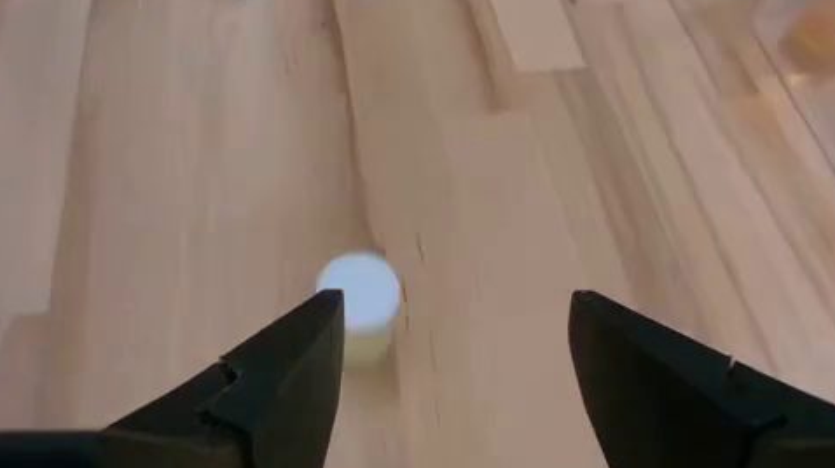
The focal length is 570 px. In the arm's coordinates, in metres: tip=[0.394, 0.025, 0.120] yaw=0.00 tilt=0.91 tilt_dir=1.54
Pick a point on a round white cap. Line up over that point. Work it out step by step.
Round white cap: pixel (357, 273)
Going straight down, the gripper lands at: (425, 435)
Error right in the picture ~ -0.027 m
Error up in the picture ~ 0.041 m
Picture right, in the arm's axes = (cos(yaw), sin(yaw)) = (cos(0.00), sin(0.00)) = (1.000, 0.000)
Picture up, in the arm's axes = (-sin(yaw), cos(yaw)) = (0.000, 1.000)
Move = error right * picture right + error up * picture up = -0.027 * (1.000, 0.000) + 0.041 * (0.000, 1.000) = (-0.027, 0.041) m
New position = tip + move = (0.394, 0.025) + (-0.027, 0.041) = (0.367, 0.066) m
Length of the move = sqrt((-0.027)**2 + 0.041**2) = 0.049 m
Lined up to begin with (within 0.02 m)? 0.049 >= 0.02, so no
